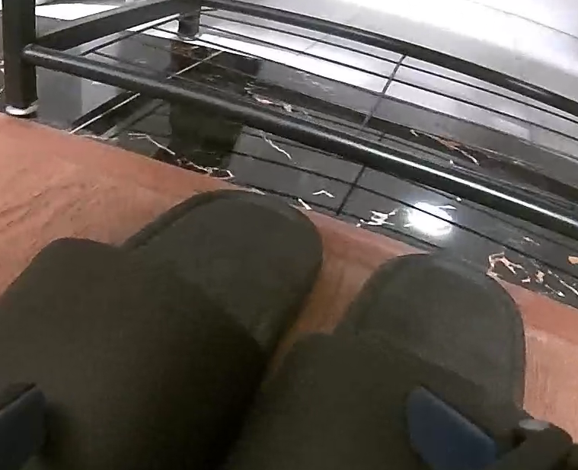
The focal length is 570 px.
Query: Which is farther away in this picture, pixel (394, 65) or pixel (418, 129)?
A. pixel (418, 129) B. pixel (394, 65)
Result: B. pixel (394, 65)
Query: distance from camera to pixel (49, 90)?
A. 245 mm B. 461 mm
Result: B. 461 mm
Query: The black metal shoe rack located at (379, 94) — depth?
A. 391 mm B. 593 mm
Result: B. 593 mm
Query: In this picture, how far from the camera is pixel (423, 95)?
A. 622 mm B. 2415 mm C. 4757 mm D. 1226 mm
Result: A. 622 mm
